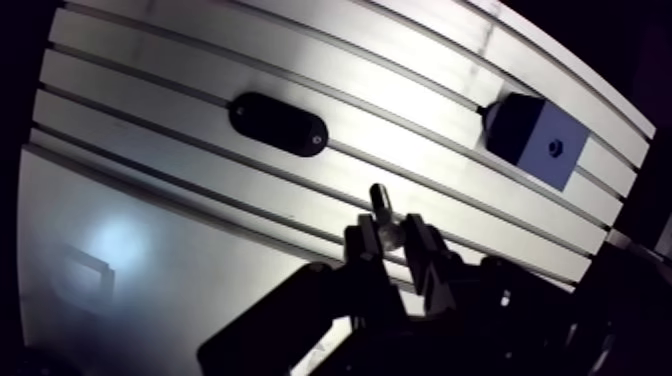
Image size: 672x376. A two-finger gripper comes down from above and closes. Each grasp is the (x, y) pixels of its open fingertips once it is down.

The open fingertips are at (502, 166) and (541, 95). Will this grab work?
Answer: Yes

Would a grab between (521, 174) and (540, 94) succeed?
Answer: Yes

